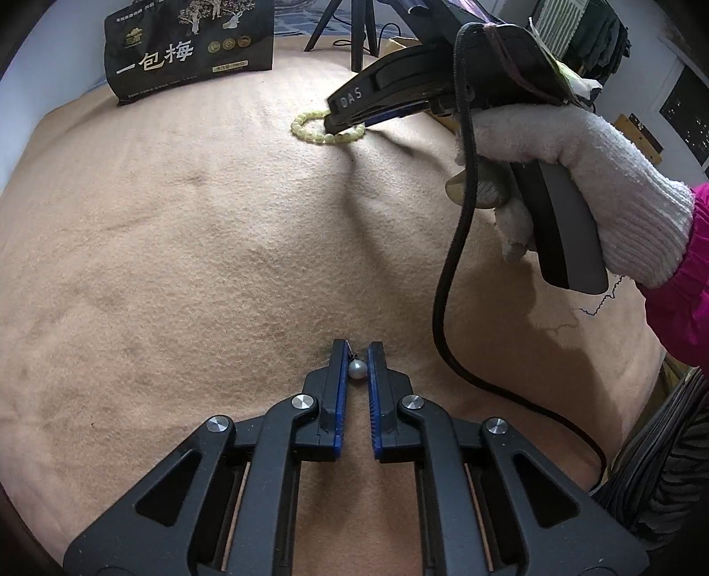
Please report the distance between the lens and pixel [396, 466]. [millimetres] 99 millimetres
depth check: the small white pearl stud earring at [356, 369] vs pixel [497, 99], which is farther the small white pearl stud earring at [356, 369]
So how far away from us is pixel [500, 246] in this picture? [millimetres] 170 millimetres
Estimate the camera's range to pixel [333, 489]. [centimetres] 9.0 centimetres
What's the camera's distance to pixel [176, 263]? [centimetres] 12.4 centimetres
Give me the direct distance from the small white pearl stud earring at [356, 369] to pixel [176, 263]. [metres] 0.109 metres
